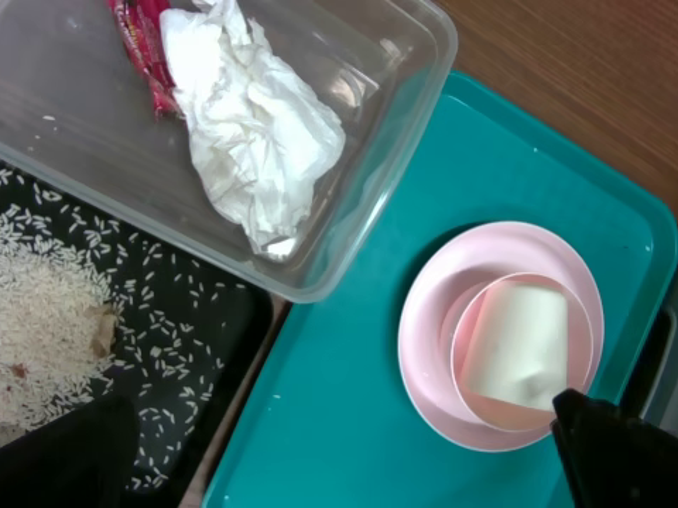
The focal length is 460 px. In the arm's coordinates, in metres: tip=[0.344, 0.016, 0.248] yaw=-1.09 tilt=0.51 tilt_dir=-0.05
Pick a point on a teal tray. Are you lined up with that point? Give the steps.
Teal tray: at (334, 446)
Where the gripper would land: (266, 293)
Gap right in the image ≈ 0.052 m
Gap up in the image ≈ -0.122 m
Image right, in the arm's axes = (cos(yaw), sin(yaw)) = (cos(-1.09), sin(-1.09)) = (0.462, -0.887)
Image up, in the arm's axes = (-sin(yaw), cos(yaw)) = (0.887, 0.462)
Move = gap right × image right + gap up × image up = 0.052 × (0.462, -0.887) + (-0.122) × (0.887, 0.462) = (-0.084, -0.102) m
Goal = tip + move = (0.344, 0.016) + (-0.084, -0.102) = (0.260, -0.086) m
Length of the move = √((-0.084)² + (-0.102)²) = 0.132 m
Lined up (within 0.02 m)? 0.132 ≥ 0.02, so no
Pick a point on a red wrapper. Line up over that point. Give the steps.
Red wrapper: at (146, 58)
Where the gripper would land: (266, 293)
Gap right in the image ≈ -0.076 m
Gap up in the image ≈ 0.149 m
Image right, in the arm's axes = (cos(yaw), sin(yaw)) = (cos(-1.09), sin(-1.09)) = (0.462, -0.887)
Image up, in the arm's axes = (-sin(yaw), cos(yaw)) = (0.887, 0.462)
Move = gap right × image right + gap up × image up = -0.076 × (0.462, -0.887) + 0.149 × (0.887, 0.462) = (0.097, 0.136) m
Goal = tip + move = (0.344, 0.016) + (0.097, 0.136) = (0.441, 0.152) m
Length of the move = √(0.097² + 0.136²) = 0.167 m
Lined up to begin with (within 0.02 m)? 0.167 ≥ 0.02, so no
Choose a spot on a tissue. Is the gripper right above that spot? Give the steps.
Tissue: at (267, 134)
Where the gripper would land: (266, 293)
Gap right in the image ≈ -0.002 m
Gap up in the image ≈ 0.108 m
Image right, in the arm's axes = (cos(yaw), sin(yaw)) = (cos(-1.09), sin(-1.09)) = (0.462, -0.887)
Image up, in the arm's axes = (-sin(yaw), cos(yaw)) = (0.887, 0.462)
Move = gap right × image right + gap up × image up = -0.002 × (0.462, -0.887) + 0.108 × (0.887, 0.462) = (0.095, 0.052) m
Goal = tip + move = (0.344, 0.016) + (0.095, 0.052) = (0.439, 0.068) m
Length of the move = √(0.095² + 0.052²) = 0.108 m
Lined up (within 0.02 m)? 0.108 ≥ 0.02, so no
